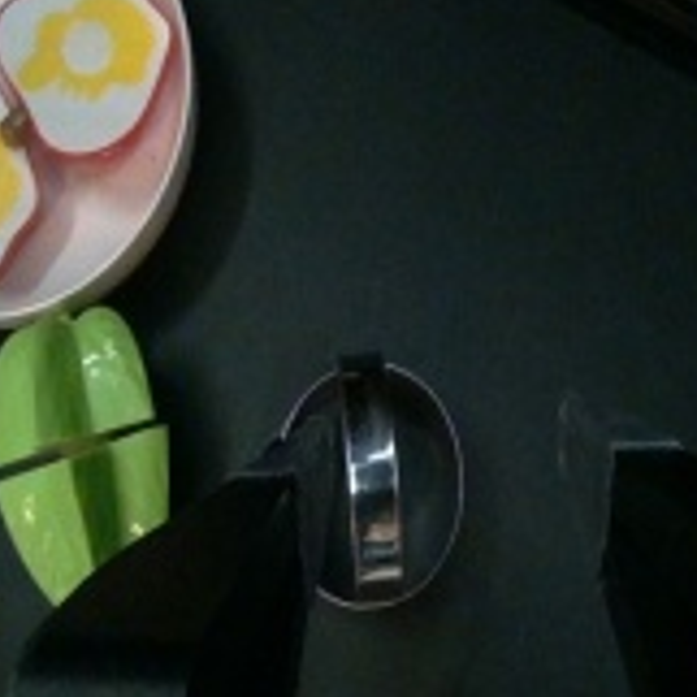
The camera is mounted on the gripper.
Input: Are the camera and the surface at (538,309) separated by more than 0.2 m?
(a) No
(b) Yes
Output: (b) Yes
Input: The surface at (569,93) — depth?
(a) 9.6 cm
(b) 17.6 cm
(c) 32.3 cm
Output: (c) 32.3 cm
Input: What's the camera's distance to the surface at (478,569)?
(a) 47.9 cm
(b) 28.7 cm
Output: (b) 28.7 cm
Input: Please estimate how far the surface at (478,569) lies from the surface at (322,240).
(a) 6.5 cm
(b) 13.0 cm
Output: (b) 13.0 cm
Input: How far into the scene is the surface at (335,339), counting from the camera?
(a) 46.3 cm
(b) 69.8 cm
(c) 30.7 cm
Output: (c) 30.7 cm
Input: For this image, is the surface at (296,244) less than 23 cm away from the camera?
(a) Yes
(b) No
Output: (b) No
